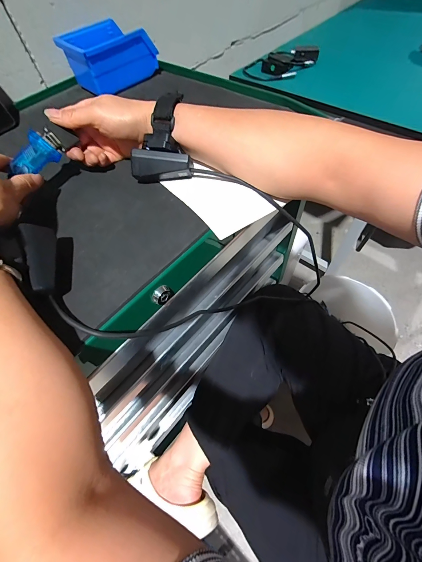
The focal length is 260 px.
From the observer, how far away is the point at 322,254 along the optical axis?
110.5 cm

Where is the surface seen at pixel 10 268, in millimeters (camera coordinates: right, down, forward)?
(-155, -10, 200)

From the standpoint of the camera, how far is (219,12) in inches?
27.49

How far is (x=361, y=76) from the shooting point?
811 millimetres

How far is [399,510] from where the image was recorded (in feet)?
0.600

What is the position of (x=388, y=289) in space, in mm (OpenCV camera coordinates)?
(795, 37, 1158)

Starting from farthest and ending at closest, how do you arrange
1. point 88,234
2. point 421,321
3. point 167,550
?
point 421,321, point 88,234, point 167,550

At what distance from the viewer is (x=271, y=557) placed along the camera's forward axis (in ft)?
1.293

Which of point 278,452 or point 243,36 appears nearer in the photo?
point 278,452

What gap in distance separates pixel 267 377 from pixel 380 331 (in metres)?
0.680

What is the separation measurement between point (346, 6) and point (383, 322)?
124.1 cm

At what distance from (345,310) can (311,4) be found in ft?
3.526

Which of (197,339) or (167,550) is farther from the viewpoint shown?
(197,339)

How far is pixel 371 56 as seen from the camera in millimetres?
829

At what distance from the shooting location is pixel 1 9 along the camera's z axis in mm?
404

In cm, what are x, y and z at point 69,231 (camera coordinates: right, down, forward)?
(-16.0, -5.6, 29.1)

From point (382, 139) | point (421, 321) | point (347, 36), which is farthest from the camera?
point (421, 321)

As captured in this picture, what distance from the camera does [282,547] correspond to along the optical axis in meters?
0.386

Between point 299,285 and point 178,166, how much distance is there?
43.40 inches

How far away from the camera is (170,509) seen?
437 mm

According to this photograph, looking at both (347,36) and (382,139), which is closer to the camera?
(382,139)

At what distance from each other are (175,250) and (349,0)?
1.438 m

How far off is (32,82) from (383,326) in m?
1.154
